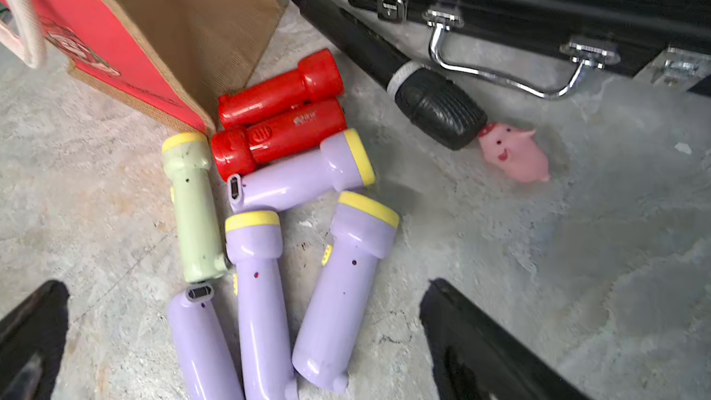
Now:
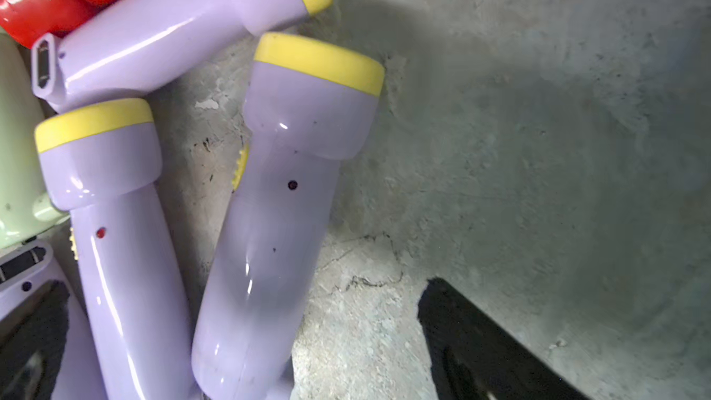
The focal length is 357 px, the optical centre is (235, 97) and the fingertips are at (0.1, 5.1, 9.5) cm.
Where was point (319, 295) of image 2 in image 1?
[363, 344]
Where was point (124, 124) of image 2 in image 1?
[270, 223]
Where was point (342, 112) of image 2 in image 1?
[380, 233]
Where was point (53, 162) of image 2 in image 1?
[234, 236]
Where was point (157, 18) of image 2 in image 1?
[292, 175]
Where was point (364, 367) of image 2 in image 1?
[388, 395]
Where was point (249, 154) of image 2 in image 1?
[333, 246]
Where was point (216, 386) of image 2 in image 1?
[308, 368]
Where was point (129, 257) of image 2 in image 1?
[268, 292]
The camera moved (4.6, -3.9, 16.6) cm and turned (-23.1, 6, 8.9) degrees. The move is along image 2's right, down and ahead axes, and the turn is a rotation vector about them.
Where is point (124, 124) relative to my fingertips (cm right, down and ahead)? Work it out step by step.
Match in image 1: (270, 223)
Lens distortion: small
With the camera's turn undone = (270, 223) rotated by (23.1, -6, -8.9) degrees = (238, 71)
Shift in x = 238 − 124 = 114 px
Pixels from centre = 238 − 235 = 3 px
Depth = (focal length × move right − pixels from centre × move ahead) ÷ shift = (357 × 4.6 − 3 × 16.6) ÷ 114 = (1642.2 − 49.8) ÷ 114 = 1592.4 ÷ 114 = 14.0 cm
Right of the camera = (x − centre x) × depth ÷ focal length = (124 − 235) × 14.0 ÷ 357 = -4.4 cm
Down from the camera = (y − centre y) × depth ÷ focal length = (124 − 97) × 14.0 ÷ 357 = 1.1 cm
From the fingertips = (right, down, depth) − fingertips = (-4.4, 1.1, 14.0) − (0.1, 5.1, 9.5) = (-4.5, -4.0, 4.5) cm
If I closed now, would that point be between the fingertips? no
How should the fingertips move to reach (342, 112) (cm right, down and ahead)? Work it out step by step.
Match in image 1: (380, 233)
Lens distortion: small, but non-square pixels can throw off triangulation
Depth ≈ 11.7 cm
Right of the camera = (x − centre x) × depth ÷ focal length = (342 − 235) × 11.7 ÷ 357 = 3.5 cm
Down from the camera = (y − centre y) × depth ÷ focal length = (112 − 97) × 11.7 ÷ 357 = 0.5 cm
From the fingertips = (right, down, depth) − fingertips = (3.5, 0.5, 11.7) − (0.1, 5.1, 9.5) = (3.4, -4.6, 2.2) cm
If I closed now, would that point be between the fingertips? no
